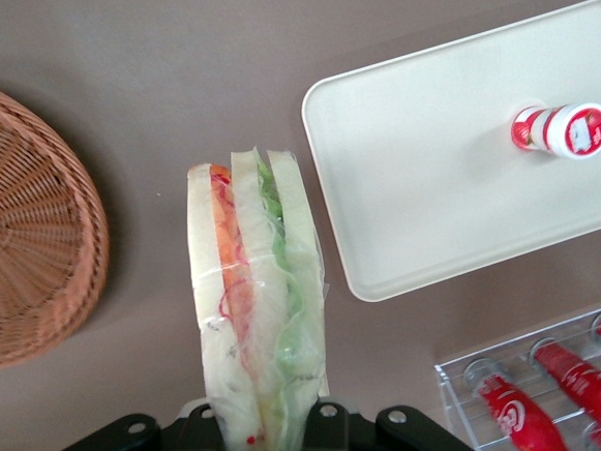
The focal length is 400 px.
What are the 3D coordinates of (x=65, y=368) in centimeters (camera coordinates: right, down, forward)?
(-28.2, 17.2, 47.4)

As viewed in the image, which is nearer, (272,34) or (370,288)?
(272,34)

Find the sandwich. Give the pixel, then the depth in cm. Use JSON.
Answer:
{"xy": [256, 319], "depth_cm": 12.1}

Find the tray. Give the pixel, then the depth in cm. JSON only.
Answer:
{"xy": [428, 206], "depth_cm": 47.3}

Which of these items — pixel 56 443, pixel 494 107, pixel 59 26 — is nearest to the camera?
pixel 59 26

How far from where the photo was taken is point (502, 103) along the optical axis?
0.452m

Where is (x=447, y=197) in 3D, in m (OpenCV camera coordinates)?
(0.173, -0.033, 0.473)

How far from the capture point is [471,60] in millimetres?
435

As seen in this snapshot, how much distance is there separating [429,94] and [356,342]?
310 mm

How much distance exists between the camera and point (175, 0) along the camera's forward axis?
0.389 m

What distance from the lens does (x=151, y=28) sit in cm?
39.2

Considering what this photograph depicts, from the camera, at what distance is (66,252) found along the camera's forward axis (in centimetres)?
42.5

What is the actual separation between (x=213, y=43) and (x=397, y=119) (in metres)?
0.208

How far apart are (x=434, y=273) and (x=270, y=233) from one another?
402 mm

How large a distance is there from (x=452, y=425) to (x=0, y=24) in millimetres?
708

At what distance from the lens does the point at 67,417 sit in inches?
19.35

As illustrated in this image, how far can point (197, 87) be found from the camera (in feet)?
1.350

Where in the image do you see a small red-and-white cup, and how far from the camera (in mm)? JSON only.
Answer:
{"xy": [561, 129], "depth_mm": 384}

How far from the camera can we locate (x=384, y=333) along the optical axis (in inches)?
20.22

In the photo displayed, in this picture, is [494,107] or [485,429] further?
[485,429]
